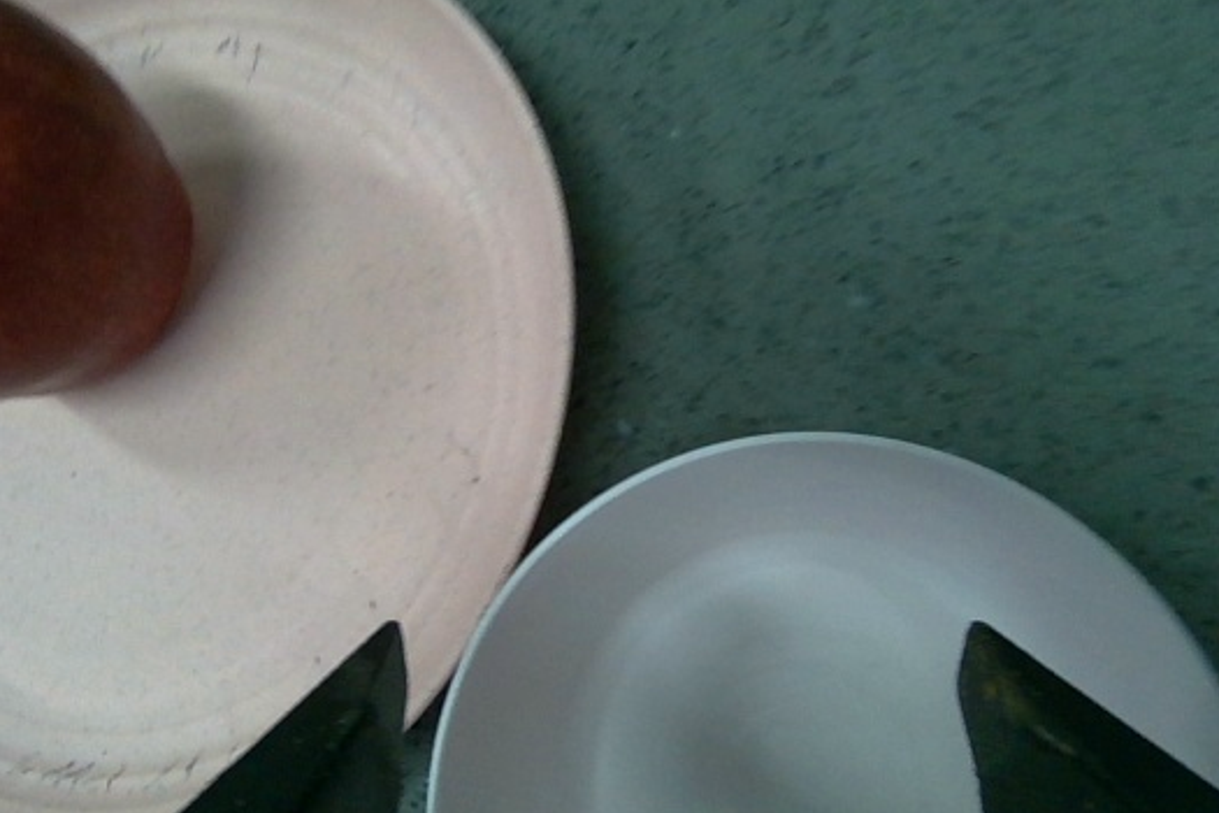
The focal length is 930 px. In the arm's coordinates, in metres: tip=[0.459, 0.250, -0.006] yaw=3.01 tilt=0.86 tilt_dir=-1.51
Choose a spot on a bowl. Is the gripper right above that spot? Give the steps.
Bowl: at (776, 732)
Where the gripper would land: (720, 689)
Gap right in the image ≈ 0.010 m
Gap up in the image ≈ -0.008 m
Image right, in the arm's axes = (cos(yaw), sin(yaw)) = (cos(3.01), sin(3.01)) = (-0.991, 0.131)
Image up, in the arm's axes = (-sin(yaw), cos(yaw)) = (-0.131, -0.991)
Move = gap right · image right + gap up · image up = 0.010 · (-0.991, 0.131) + (-0.008) · (-0.131, -0.991) = (-0.009, 0.009) m
Goal = tip + move = (0.459, 0.250) + (-0.009, 0.009) = (0.450, 0.259) m
Distance to move = √((-0.009)² + 0.009²) = 0.013 m
Lined up (within 0.02 m)? 0.013 < 0.02, so yes
